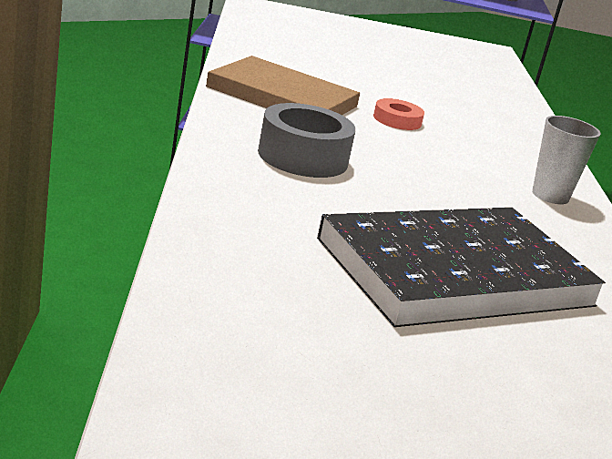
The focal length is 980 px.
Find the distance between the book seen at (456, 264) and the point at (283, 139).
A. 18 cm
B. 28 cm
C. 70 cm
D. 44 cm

B. 28 cm

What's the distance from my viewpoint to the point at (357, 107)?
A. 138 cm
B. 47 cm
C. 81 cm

A. 138 cm

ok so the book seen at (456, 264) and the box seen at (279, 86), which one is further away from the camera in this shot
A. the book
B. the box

B. the box

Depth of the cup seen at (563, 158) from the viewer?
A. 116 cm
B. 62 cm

A. 116 cm

